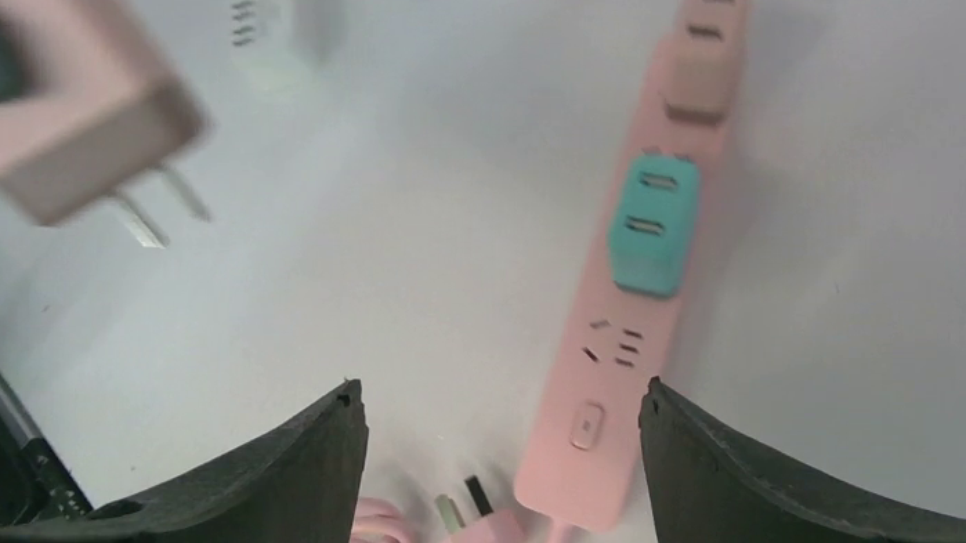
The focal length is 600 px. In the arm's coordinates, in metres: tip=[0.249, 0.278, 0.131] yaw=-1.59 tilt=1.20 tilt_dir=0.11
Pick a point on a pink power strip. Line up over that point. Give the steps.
Pink power strip: pixel (572, 480)
Going straight down, the gripper lands at: (581, 434)
Offset right in the picture: about -0.004 m
Offset up in the picture: about -0.017 m
Picture right, in the arm's axes = (cos(yaw), sin(yaw)) = (cos(-1.59), sin(-1.59)) = (-0.019, -1.000)
Picture up, in the arm's axes = (-sin(yaw), cos(yaw)) = (1.000, -0.019)
Move = offset right * picture right + offset up * picture up = -0.004 * (-0.019, -1.000) + (-0.017) * (1.000, -0.019) = (-0.017, 0.004) m
Goal = tip + move = (0.249, 0.278) + (-0.017, 0.004) = (0.232, 0.282) m
Length of the move = sqrt((-0.017)^2 + 0.004^2) = 0.017 m
Lined up before the move (within 0.02 m)? 0.017 < 0.02, so yes
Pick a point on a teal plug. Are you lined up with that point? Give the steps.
Teal plug: pixel (650, 234)
Going straight down, the gripper lands at: (581, 434)
Offset right in the picture: about 0.036 m
Offset up in the picture: about 0.065 m
Picture right, in the arm's axes = (cos(yaw), sin(yaw)) = (cos(-1.59), sin(-1.59)) = (-0.019, -1.000)
Picture up, in the arm's axes = (-sin(yaw), cos(yaw)) = (1.000, -0.019)
Move = offset right * picture right + offset up * picture up = 0.036 * (-0.019, -1.000) + 0.065 * (1.000, -0.019) = (0.064, -0.037) m
Goal = tip + move = (0.249, 0.278) + (0.064, -0.037) = (0.313, 0.241) m
Length of the move = sqrt(0.064^2 + (-0.037)^2) = 0.074 m
Lined up (within 0.02 m)? 0.074 >= 0.02, so no
